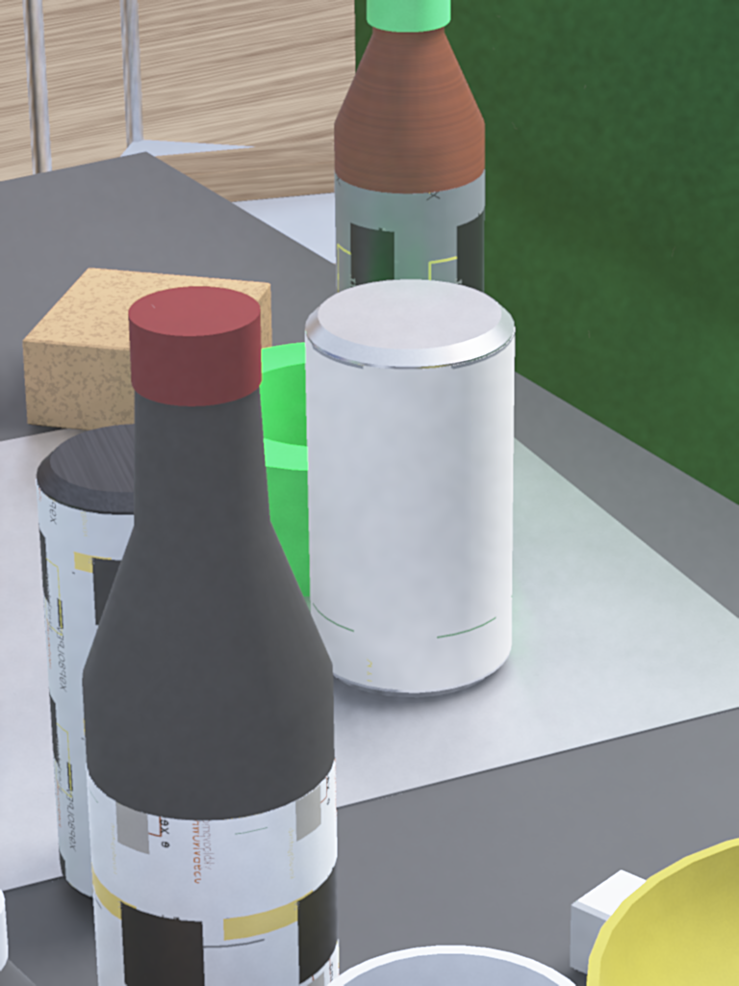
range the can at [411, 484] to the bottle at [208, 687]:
26.8 cm.
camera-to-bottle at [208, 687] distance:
72.6 cm.
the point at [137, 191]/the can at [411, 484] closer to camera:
The can at [411, 484].
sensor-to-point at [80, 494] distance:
85.4 cm.
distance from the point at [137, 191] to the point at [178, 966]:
75.1 cm.
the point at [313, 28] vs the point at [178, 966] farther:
The point at [313, 28].
